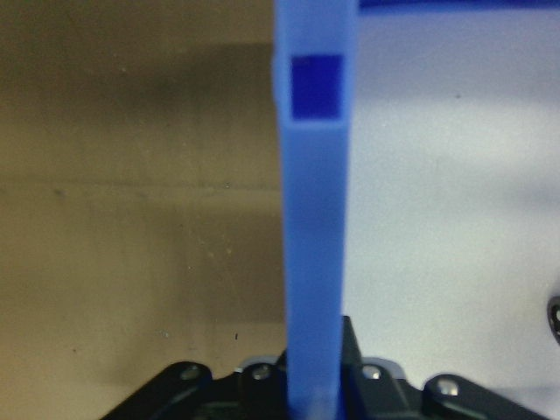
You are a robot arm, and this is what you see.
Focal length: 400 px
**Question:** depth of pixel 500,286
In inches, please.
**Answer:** I'd estimate 11.4 in.

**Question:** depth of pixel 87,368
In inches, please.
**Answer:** I'd estimate 13.4 in.

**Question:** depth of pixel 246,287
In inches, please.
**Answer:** I'd estimate 12.0 in.

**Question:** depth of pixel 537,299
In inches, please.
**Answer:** I'd estimate 11.5 in.

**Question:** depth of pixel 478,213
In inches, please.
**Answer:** I'd estimate 10.6 in.

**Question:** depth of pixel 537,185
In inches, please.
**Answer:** I'd estimate 10.2 in.

